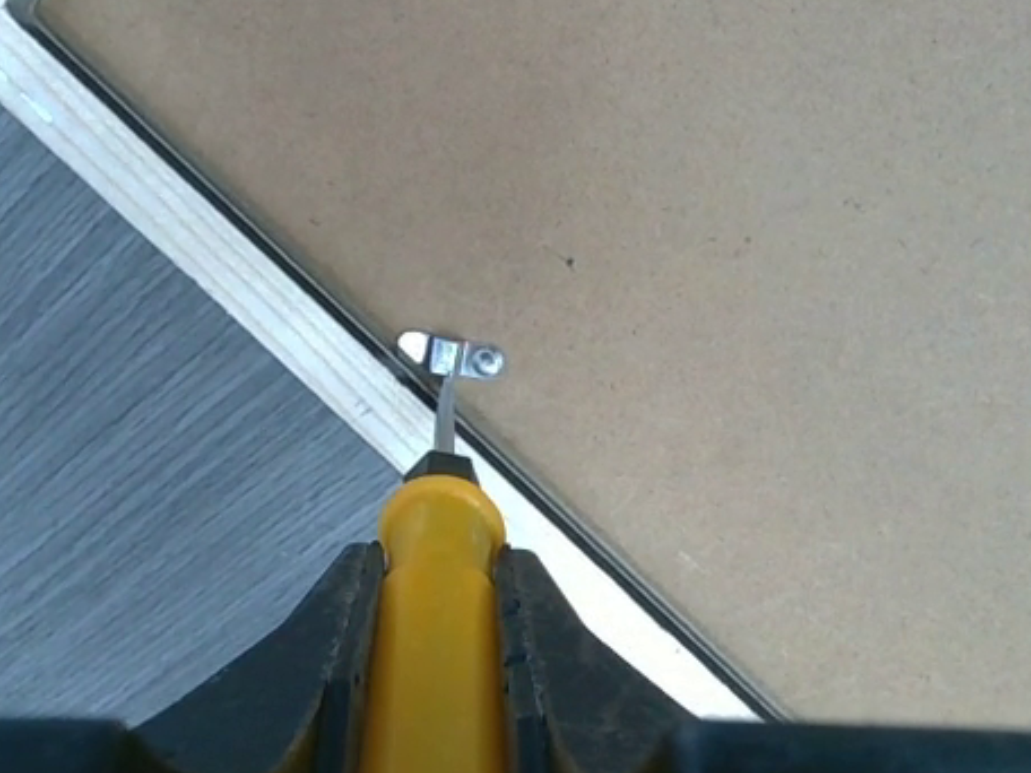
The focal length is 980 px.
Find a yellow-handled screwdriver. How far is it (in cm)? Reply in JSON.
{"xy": [446, 706], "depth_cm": 8.8}
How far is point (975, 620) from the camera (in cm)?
21.8
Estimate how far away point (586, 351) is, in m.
0.210
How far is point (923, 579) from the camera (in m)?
0.216
